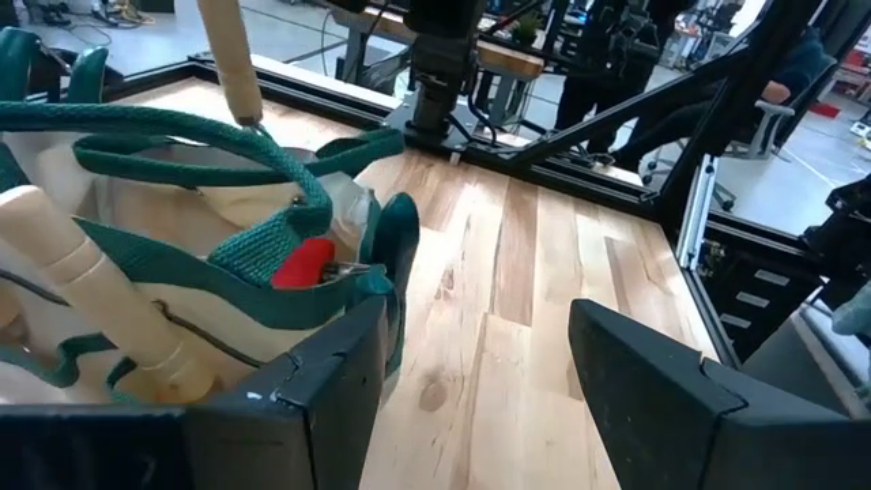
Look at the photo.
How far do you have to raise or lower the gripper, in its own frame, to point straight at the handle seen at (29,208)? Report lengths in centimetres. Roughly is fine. Roughly 3 centimetres up.
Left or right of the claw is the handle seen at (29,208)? The answer is left.
